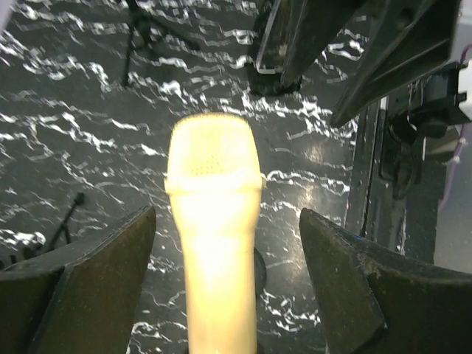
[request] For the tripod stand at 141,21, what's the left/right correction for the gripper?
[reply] left by 0.142 m
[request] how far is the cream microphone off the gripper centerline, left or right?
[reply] left by 0.004 m
